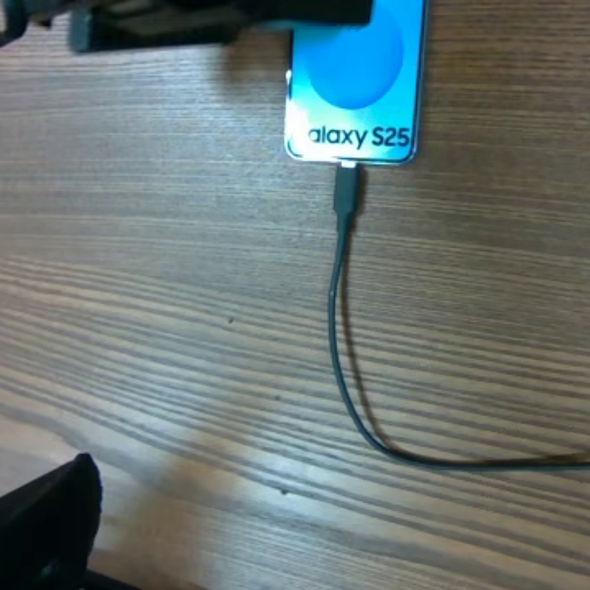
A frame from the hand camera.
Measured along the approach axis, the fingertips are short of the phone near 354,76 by 21.4 cm.
